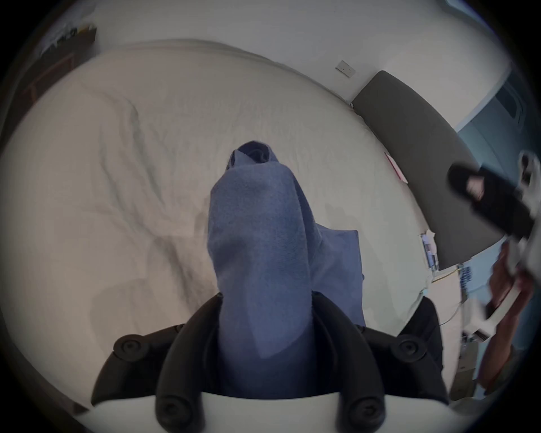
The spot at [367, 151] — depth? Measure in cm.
55.3 cm from the camera.
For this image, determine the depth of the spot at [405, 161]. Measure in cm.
The depth is 75.6 cm.
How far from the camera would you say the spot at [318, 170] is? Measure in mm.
Approximately 296 mm.
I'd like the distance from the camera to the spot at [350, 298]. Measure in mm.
Approximately 191 mm.
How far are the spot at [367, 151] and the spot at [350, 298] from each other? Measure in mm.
605 mm or so.
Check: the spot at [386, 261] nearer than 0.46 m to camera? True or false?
True
